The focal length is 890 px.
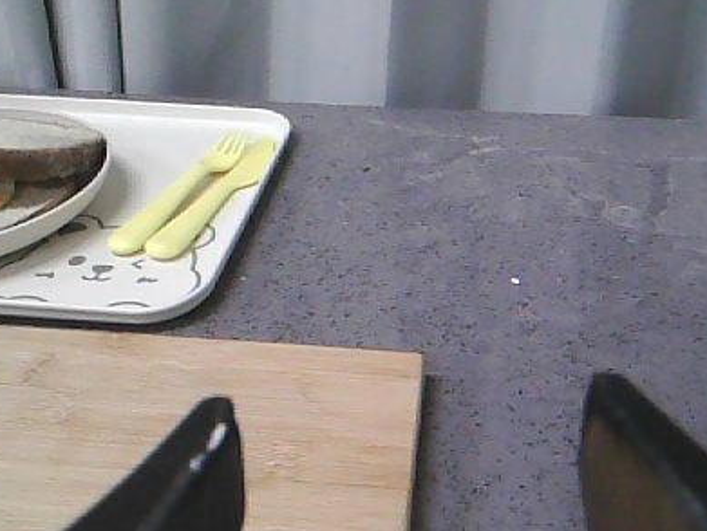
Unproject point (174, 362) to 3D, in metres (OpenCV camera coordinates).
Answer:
(-0.082, 0.044, 0.418)

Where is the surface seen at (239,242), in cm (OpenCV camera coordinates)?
(-6.8, -1.4, 54.1)

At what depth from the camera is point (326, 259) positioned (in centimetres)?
52.6

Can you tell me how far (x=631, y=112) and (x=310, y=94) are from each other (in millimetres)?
275

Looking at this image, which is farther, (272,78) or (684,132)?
(272,78)

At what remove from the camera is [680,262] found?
0.516m

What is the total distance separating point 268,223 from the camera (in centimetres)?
56.3

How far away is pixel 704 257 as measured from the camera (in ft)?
1.710

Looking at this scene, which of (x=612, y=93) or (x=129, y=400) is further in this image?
(x=612, y=93)

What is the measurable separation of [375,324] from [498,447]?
0.346 ft

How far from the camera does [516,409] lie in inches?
16.20

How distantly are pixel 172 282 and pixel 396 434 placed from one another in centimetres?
18.0

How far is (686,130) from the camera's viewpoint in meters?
0.676

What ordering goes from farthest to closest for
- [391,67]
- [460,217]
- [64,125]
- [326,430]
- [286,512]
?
[391,67], [64,125], [460,217], [326,430], [286,512]

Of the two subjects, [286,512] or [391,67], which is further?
[391,67]

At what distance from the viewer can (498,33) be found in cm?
70.2

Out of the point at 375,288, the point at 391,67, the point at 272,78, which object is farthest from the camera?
the point at 272,78

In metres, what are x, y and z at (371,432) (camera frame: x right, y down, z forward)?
(0.008, 0.070, 0.378)

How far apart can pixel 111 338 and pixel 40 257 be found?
118 mm

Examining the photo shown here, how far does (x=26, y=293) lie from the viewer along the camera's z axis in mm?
494

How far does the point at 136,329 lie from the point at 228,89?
1.216 ft

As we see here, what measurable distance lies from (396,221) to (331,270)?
0.225ft

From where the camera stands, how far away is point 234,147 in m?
0.633
